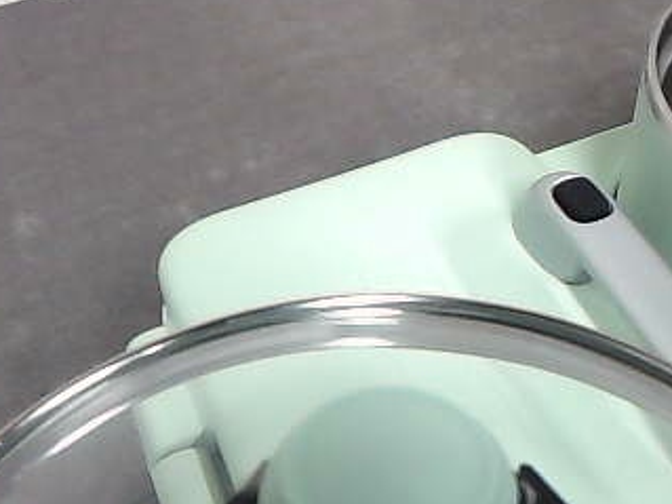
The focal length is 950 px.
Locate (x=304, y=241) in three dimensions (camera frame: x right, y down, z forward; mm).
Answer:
(-12, -4, 377)

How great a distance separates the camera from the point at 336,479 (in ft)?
0.338

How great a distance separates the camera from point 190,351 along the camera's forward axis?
0.177 metres

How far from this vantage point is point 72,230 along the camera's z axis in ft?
1.665

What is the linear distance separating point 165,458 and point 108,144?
1.333 feet

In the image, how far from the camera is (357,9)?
61.5cm

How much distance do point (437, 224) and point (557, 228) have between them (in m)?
0.059

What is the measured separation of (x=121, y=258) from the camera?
1.615 feet

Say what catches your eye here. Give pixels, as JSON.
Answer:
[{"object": "glass lid", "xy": [81, 483]}]

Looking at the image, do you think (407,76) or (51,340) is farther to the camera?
(407,76)

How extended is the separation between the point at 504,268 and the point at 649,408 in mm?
199

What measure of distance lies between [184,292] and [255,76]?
24.3 cm

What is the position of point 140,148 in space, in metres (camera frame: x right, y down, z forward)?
(-0.109, -0.058, 0.545)

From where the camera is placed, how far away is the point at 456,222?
0.380 metres

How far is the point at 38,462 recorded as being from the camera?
0.538ft

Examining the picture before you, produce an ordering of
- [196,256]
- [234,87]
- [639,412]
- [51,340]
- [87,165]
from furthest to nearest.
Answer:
1. [234,87]
2. [87,165]
3. [51,340]
4. [196,256]
5. [639,412]

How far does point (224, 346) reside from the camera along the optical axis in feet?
0.585

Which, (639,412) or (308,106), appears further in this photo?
(308,106)
